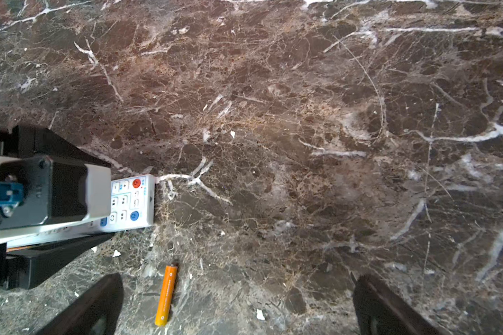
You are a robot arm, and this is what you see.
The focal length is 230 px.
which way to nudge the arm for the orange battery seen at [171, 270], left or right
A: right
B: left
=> B
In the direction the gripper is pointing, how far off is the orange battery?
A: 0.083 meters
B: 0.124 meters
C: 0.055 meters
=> A
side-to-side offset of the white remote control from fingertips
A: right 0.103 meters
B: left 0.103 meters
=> B
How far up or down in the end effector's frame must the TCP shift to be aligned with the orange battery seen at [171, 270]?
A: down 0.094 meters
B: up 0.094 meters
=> A
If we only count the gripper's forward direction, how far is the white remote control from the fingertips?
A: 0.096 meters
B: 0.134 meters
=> B
